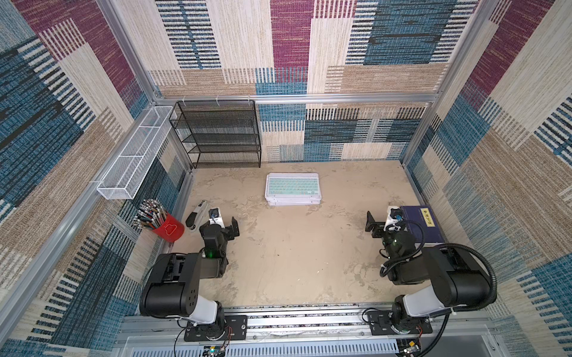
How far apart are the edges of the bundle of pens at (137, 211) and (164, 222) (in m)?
0.100
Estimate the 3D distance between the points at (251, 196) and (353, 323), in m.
0.664
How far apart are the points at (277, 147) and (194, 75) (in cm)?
49.1
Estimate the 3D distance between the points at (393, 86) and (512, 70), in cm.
36.7
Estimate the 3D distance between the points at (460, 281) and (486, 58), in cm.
74.0
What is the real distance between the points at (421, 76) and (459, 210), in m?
0.557
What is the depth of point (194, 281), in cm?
47.8
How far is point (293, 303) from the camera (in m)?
0.811
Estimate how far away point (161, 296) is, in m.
0.443
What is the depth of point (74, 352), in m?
0.592
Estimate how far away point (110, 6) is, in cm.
69.7
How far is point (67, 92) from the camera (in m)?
0.583
